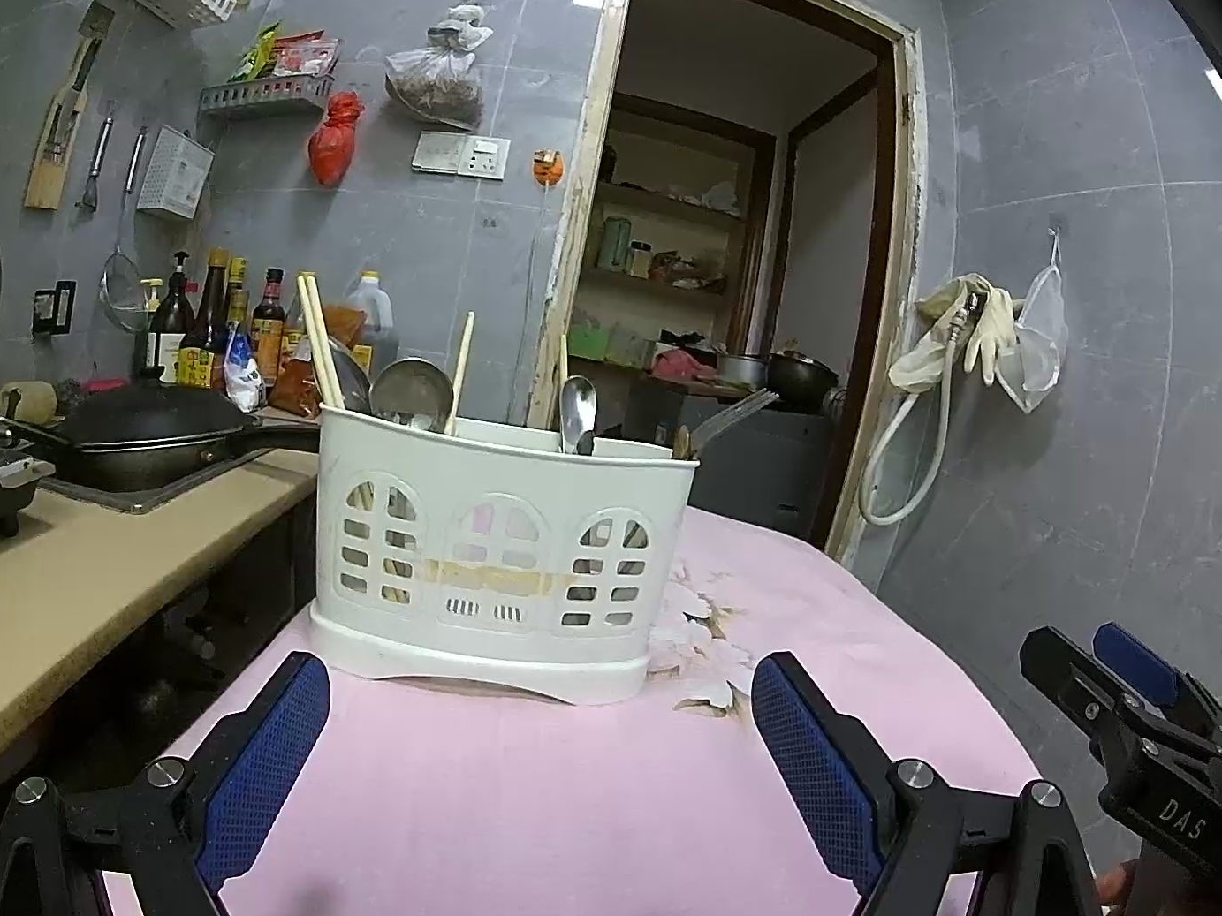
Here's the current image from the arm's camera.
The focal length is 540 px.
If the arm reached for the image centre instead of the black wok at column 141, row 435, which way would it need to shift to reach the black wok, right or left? Left.
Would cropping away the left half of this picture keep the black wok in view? No.
